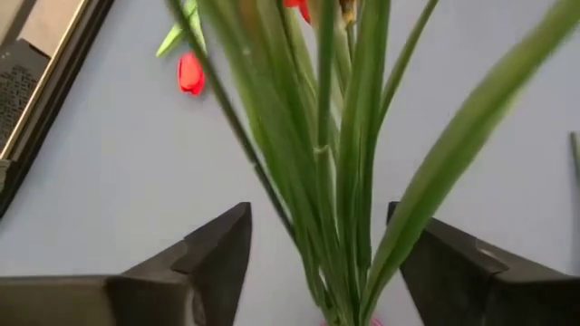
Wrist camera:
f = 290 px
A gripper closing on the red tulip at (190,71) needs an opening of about 3 cm.
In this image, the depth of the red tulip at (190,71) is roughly 33 cm.
